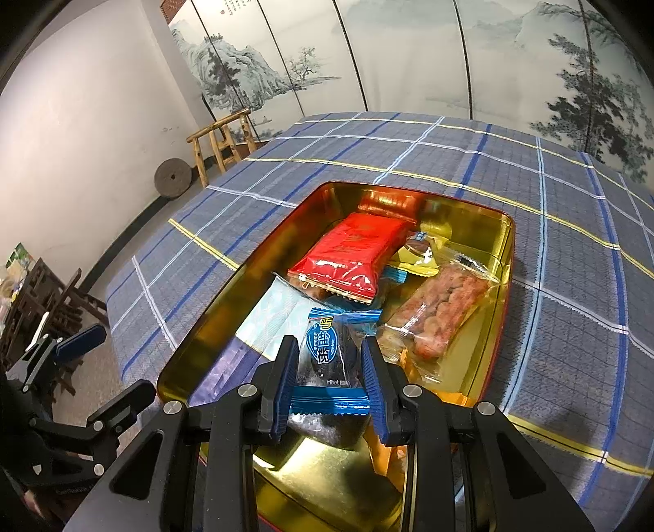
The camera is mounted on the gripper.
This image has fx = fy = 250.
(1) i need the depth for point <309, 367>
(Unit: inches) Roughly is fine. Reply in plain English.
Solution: The distance from the camera to point <309, 367> is 4 in.
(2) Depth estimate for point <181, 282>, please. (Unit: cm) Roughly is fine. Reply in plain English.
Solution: The depth of point <181, 282> is 28 cm.
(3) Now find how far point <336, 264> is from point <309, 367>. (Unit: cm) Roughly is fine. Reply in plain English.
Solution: The distance separating point <309, 367> and point <336, 264> is roughly 7 cm.
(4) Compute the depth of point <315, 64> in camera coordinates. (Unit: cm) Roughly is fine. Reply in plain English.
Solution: The distance from the camera to point <315, 64> is 93 cm.
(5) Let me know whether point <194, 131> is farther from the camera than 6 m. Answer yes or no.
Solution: No
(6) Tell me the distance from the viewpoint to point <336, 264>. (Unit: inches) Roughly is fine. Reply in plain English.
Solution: Point <336, 264> has a depth from the camera of 7 in.
